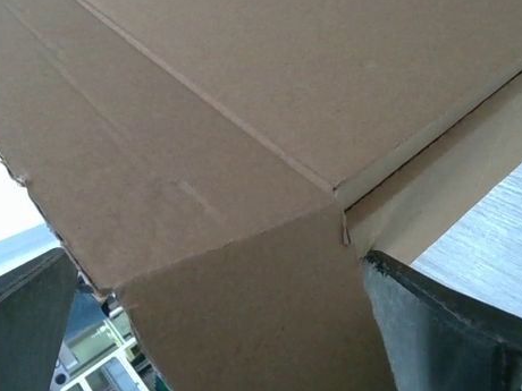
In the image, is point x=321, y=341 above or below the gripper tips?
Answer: Below.
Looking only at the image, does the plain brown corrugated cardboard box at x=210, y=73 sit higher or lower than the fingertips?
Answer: Higher.
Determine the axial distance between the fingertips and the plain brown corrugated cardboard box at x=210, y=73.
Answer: Around 31 mm.
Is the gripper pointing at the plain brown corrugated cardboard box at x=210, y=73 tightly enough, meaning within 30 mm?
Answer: No.
